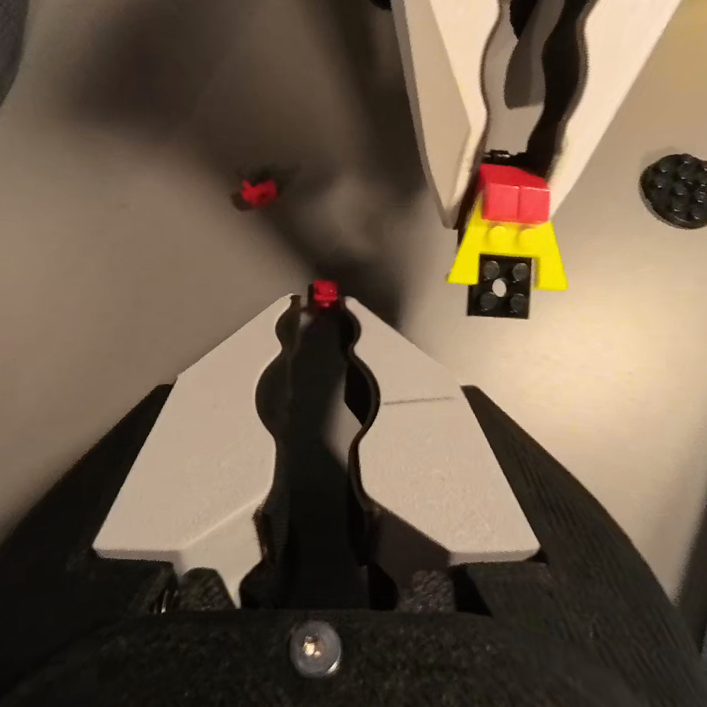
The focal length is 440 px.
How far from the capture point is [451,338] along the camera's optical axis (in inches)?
6.22

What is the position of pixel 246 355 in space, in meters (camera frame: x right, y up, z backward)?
(-0.026, -0.001, -0.103)

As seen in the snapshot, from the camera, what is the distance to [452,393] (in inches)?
3.78

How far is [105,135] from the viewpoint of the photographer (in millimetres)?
162

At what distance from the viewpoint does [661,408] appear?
0.526 feet

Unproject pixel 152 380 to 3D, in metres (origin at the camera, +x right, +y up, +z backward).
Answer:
(-0.066, -0.009, -0.141)

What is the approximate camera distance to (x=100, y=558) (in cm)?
6.2

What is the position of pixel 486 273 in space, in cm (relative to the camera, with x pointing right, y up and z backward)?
(3.3, 2.0, -11.5)

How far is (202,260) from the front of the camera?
154 mm

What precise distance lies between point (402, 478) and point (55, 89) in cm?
20.0

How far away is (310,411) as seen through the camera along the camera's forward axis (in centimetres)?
14.5

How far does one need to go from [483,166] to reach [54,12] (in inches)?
7.68

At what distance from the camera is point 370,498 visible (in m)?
0.073

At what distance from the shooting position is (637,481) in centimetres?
15.2

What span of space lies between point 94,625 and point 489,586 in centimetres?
5.1
